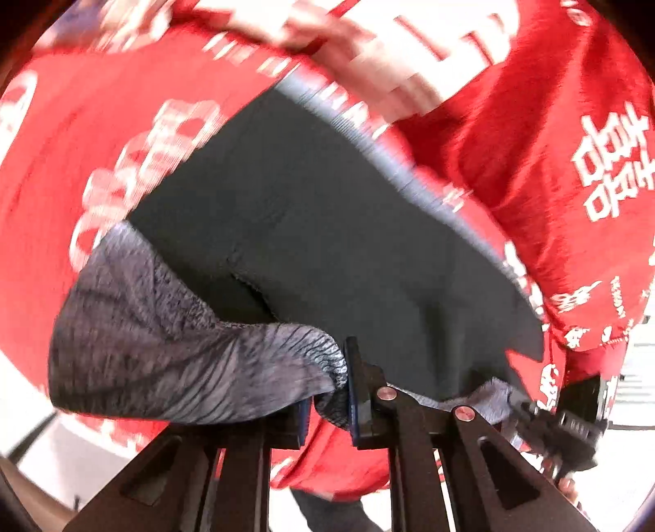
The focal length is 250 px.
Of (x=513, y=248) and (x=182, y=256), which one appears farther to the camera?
(x=513, y=248)

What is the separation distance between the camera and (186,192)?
166mm

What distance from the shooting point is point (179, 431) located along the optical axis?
0.06 meters

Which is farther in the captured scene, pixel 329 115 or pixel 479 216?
pixel 479 216

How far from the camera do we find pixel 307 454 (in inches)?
8.34

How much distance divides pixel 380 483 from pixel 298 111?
0.48 metres

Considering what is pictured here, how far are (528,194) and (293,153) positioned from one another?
16.89 inches

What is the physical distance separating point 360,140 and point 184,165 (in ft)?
0.66

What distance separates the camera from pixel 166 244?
15.3 centimetres

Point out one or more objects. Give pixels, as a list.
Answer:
- pants [328,246]
- red cloth [62,172]

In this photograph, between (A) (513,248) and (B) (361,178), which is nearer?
(B) (361,178)

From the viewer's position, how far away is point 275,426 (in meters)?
0.07

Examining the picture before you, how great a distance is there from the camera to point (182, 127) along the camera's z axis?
6.37 inches

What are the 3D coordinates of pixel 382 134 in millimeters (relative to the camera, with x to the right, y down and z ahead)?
(74, -195, 300)

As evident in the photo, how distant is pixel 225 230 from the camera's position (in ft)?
0.59

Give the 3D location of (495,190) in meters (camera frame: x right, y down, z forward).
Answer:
(0.313, -0.164, 0.376)

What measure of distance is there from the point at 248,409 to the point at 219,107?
0.797ft

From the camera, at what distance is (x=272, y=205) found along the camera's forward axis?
0.659 feet
